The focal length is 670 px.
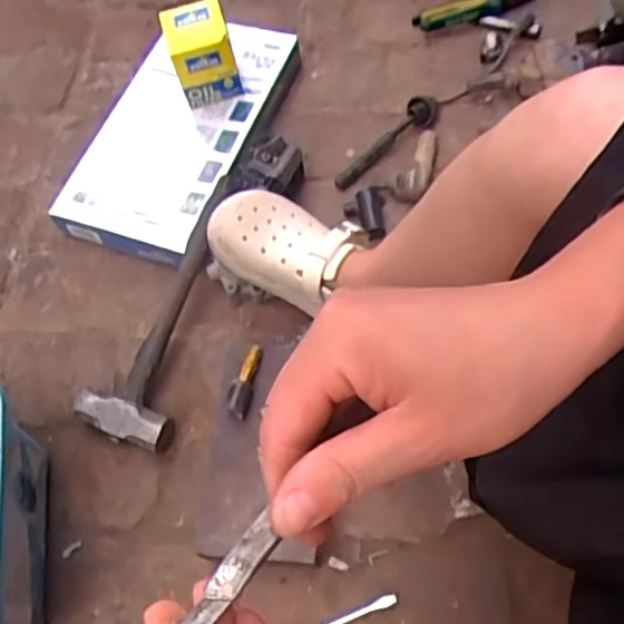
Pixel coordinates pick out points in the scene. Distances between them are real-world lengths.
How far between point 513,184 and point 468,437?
18.8 cm

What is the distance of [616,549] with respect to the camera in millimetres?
394

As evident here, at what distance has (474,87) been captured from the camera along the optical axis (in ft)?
2.977

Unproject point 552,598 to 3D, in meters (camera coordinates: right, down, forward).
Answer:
(0.234, 0.279, 0.651)

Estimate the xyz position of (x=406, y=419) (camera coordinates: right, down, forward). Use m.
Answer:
(0.031, 0.035, 0.221)

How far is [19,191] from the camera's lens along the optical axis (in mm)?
896

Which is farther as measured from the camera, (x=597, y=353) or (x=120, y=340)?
(x=120, y=340)

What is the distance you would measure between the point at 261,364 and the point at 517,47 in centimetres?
59.4

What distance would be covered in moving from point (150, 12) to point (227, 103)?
0.255 m

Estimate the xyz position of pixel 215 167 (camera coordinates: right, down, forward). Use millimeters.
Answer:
(-121, -182, 842)

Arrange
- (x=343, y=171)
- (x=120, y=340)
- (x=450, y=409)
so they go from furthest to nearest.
(x=343, y=171) → (x=120, y=340) → (x=450, y=409)

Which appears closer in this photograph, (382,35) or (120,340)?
(120,340)

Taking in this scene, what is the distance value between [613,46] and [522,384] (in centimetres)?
83.3

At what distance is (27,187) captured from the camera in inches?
35.59

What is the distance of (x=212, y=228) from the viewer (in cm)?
71.5

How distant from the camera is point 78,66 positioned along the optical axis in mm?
967

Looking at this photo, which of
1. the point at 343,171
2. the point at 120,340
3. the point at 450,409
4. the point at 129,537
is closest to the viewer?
the point at 450,409

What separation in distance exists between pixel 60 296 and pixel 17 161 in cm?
23.0

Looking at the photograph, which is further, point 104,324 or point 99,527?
point 104,324

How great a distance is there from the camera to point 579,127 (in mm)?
325

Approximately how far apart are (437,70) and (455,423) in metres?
0.820

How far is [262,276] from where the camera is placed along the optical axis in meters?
0.731

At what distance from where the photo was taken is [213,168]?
0.842m
